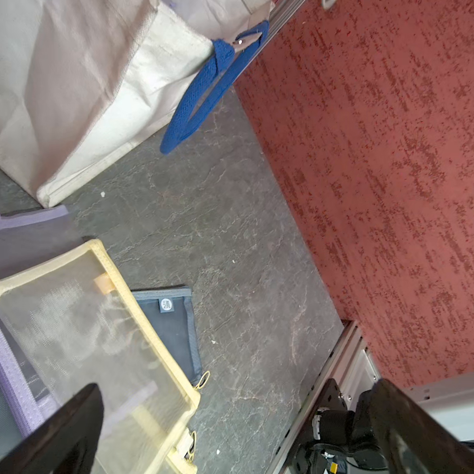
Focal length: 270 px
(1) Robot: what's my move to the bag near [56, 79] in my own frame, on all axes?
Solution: 151 millimetres to the left, 98 millimetres up and 197 millimetres forward
